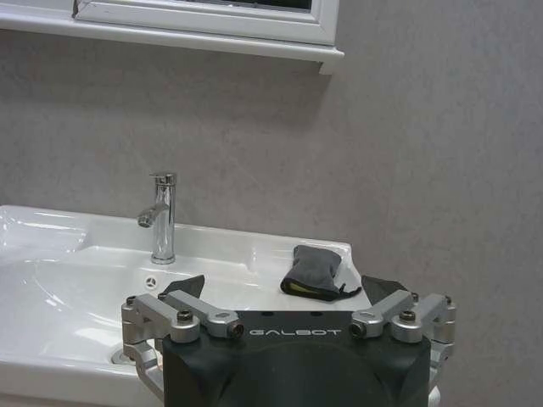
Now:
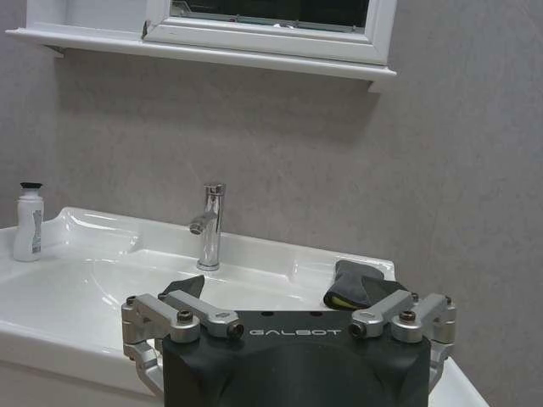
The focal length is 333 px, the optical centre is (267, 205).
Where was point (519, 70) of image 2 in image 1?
[462, 51]
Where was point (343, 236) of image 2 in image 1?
[300, 222]
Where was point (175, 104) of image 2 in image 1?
[118, 90]
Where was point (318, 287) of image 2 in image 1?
[277, 274]
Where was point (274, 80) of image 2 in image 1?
[223, 62]
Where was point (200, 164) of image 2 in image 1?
[149, 153]
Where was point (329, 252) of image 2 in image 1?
[287, 238]
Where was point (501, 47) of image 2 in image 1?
[444, 28]
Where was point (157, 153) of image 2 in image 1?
[102, 144]
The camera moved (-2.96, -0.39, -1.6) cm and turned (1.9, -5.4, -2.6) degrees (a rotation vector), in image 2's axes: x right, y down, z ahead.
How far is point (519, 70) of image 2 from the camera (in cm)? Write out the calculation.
Same point in image 1: (462, 51)
Lens distortion: small
With the camera's turn undone = (462, 51) rotated by (-1.9, 5.4, 2.6) degrees = (510, 65)
Shift in x = 510 − 519 = -9 px, too small to triangulate
Estimated depth ≈ 67.8 cm
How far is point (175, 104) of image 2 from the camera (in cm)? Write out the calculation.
Same point in image 1: (118, 90)
Lens distortion: small
With the camera's turn undone = (118, 90) rotated by (-1.9, 5.4, 2.6) degrees = (160, 100)
Shift in x = 160 − 175 = -15 px
Pixels from centre = 160 − 267 = -107 px
Depth = (focal length × move right − pixels from centre × move ahead) ÷ shift = (333 × (-2.96) − (-107) × (-1.6)) ÷ (-15) = (-985.68 − 171.2) ÷ (-15) = -1156.88 ÷ (-15) = 77.1 cm
